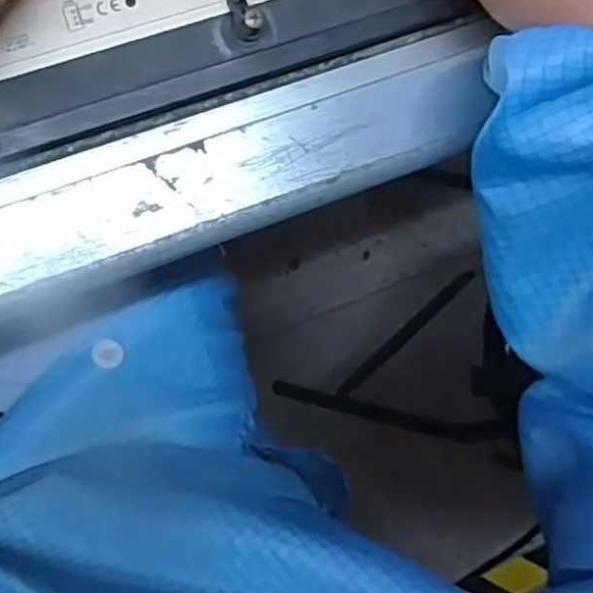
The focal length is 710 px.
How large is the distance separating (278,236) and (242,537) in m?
0.795

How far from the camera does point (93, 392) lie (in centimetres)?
42.8

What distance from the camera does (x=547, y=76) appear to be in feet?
0.787

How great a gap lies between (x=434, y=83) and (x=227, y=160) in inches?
3.50

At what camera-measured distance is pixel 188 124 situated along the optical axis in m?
0.263

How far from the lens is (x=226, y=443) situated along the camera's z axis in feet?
1.625

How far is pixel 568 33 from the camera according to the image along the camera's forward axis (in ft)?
0.767

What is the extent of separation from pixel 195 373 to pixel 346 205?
655 millimetres

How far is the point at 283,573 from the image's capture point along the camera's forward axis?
300 millimetres

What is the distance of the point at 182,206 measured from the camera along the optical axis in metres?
0.259

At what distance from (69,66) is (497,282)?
0.201 metres

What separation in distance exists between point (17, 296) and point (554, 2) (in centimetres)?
21.6

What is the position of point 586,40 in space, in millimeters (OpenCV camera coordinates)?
(87, -80, 231)

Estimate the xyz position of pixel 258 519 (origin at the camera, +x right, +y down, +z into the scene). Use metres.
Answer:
(-0.019, 0.086, 0.314)

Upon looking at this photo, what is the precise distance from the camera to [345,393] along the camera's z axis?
3.217 ft

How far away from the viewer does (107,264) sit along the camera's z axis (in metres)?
0.252

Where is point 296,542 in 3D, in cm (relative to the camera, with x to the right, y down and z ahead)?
(-0.4, 8.9, 30.2)
